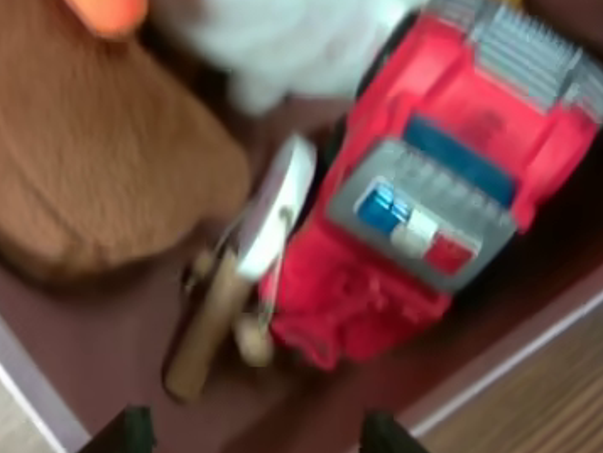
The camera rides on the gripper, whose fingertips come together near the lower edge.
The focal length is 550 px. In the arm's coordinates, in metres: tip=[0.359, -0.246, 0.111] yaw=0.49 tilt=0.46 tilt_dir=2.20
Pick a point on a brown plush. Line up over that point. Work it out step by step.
Brown plush: at (56, 154)
Spot straight below the gripper: (273, 342)
Gap right in the image ≈ -0.052 m
Gap up in the image ≈ 0.054 m
Image right, in the arm's axes = (cos(yaw), sin(yaw)) = (cos(0.49), sin(0.49)) = (0.882, 0.471)
Image up, in the arm's axes = (-sin(yaw), cos(yaw)) = (-0.471, 0.882)
Move = gap right · image right + gap up · image up = -0.052 · (0.882, 0.471) + 0.054 · (-0.471, 0.882) = (-0.071, 0.023) m
New position = tip + move = (0.359, -0.246) + (-0.071, 0.023) = (0.288, -0.223) m
Length of the move = √((-0.071)² + 0.023²) = 0.075 m
Lined up to begin with (within 0.02 m)? 0.075 ≥ 0.02, so no
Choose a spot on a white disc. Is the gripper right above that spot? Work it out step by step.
White disc: at (276, 213)
Spot straight below the gripper: (273, 342)
Gap right in the image ≈ 0.001 m
Gap up in the image ≈ 0.042 m
Image right, in the arm's axes = (cos(yaw), sin(yaw)) = (cos(0.49), sin(0.49)) = (0.882, 0.471)
Image up, in the arm's axes = (-sin(yaw), cos(yaw)) = (-0.471, 0.882)
Move = gap right · image right + gap up · image up = 0.001 · (0.882, 0.471) + 0.042 · (-0.471, 0.882) = (-0.019, 0.038) m
New position = tip + move = (0.359, -0.246) + (-0.019, 0.038) = (0.340, -0.208) m
Length of the move = √((-0.019)² + 0.038²) = 0.042 m
Lined up (within 0.02 m)? 0.042 ≥ 0.02, so no
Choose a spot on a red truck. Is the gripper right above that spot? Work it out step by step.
Red truck: at (445, 188)
Spot straight below the gripper: (273, 342)
Gap right in the image ≈ 0.041 m
Gap up in the image ≈ 0.046 m
Image right, in the arm's axes = (cos(yaw), sin(yaw)) = (cos(0.49), sin(0.49)) = (0.882, 0.471)
Image up, in the arm's axes = (-sin(yaw), cos(yaw)) = (-0.471, 0.882)
Move = gap right · image right + gap up · image up = 0.041 · (0.882, 0.471) + 0.046 · (-0.471, 0.882) = (0.014, 0.060) m
New position = tip + move = (0.359, -0.246) + (0.014, 0.060) = (0.373, -0.186) m
Length of the move = √(0.014² + 0.060²) = 0.062 m
Lined up (within 0.02 m)? 0.062 ≥ 0.02, so no
